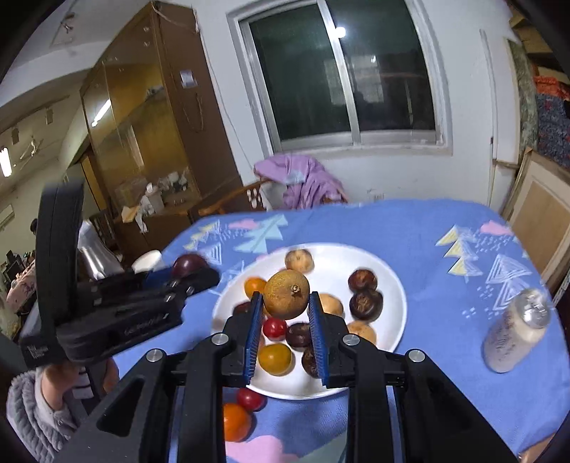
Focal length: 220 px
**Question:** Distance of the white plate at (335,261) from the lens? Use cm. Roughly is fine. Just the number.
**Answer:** 35

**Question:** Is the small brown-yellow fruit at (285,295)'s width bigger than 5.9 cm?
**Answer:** No.

